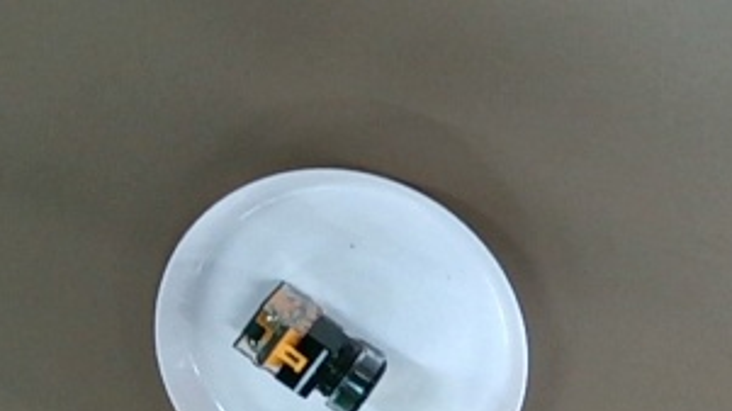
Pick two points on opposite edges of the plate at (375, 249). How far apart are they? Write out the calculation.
Physical size ≈ 18.3 cm
Opposite edges: (156, 345), (526, 345)
Size in pixels = 526 − 156 = 370 px
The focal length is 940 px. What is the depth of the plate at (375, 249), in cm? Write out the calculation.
Depth = focal length × physical size ÷ size in pixels = 940 × 18.3 ÷ 370 = 46.5 cm
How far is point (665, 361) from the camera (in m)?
0.46
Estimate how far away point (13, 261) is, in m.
0.47
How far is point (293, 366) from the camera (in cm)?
44.1
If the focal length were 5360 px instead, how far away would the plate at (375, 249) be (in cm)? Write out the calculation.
Depth = focal length × physical size ÷ size in pixels = 5360 × 18.3 ÷ 370 = 265.1 cm
